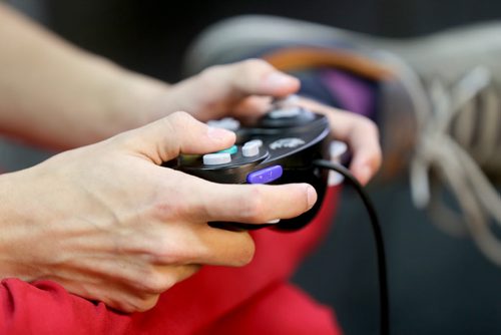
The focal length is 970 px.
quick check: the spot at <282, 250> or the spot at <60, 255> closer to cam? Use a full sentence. The nearer to the camera, of the spot at <282, 250> and the spot at <60, 255>, is the spot at <60, 255>.
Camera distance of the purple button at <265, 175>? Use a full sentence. Looking through the camera, the purple button at <265, 175> is about 0.554 metres away.
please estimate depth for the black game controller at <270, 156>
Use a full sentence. Looking through the camera, the black game controller at <270, 156> is about 0.575 metres away.
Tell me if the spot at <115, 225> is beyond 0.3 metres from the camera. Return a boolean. True
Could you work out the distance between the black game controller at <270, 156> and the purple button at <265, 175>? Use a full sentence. As the crow flies, the black game controller at <270, 156> to the purple button at <265, 175> is 0.023 metres.
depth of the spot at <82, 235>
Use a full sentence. The spot at <82, 235> lies at roughly 0.551 metres from the camera.
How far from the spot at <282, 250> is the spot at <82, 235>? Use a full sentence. The real-world distance between the spot at <82, 235> and the spot at <282, 250> is approximately 0.200 metres.
